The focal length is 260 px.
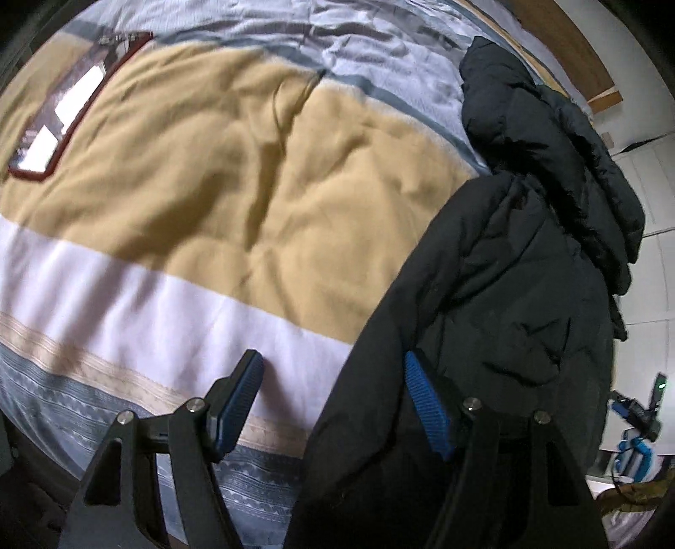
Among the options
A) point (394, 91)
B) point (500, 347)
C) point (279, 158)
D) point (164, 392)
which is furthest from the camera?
point (394, 91)

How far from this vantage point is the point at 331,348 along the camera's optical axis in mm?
137

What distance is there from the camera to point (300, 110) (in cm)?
15.4

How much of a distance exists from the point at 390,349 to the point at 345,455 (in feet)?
0.17

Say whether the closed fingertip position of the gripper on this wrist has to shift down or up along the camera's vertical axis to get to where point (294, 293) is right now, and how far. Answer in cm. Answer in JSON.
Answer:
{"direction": "up", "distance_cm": 3.0}

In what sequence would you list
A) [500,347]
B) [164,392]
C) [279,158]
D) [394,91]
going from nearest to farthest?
[164,392]
[500,347]
[279,158]
[394,91]

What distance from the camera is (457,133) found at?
19.3cm

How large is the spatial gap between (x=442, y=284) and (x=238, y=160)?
13.6 centimetres

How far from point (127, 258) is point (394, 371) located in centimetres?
14.4

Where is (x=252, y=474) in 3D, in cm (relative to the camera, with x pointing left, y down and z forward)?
(4.5, 10.6, 11.1)

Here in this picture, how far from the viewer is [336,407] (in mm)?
109

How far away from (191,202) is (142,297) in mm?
58

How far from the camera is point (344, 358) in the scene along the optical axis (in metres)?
0.14

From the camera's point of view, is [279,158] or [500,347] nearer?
[500,347]

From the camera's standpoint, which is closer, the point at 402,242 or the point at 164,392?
the point at 164,392

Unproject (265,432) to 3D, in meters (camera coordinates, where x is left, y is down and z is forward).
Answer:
(0.036, 0.079, 0.118)

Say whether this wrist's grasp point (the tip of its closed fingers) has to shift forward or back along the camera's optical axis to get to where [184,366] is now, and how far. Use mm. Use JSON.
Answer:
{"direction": "back", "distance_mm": 21}

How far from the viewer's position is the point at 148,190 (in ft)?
0.36

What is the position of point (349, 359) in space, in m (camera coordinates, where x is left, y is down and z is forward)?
(-0.008, 0.036, 0.121)

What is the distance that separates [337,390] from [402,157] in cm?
15.8

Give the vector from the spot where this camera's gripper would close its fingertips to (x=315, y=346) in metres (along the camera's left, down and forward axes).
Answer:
(0.009, -0.002, 0.004)

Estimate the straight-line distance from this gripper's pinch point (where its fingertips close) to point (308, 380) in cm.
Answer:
2.1

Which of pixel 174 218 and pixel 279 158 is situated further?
pixel 279 158

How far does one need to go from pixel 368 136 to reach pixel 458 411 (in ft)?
0.57

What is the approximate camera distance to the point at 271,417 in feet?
0.40

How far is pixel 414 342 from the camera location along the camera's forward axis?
0.12 meters

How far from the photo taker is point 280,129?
0.15 m
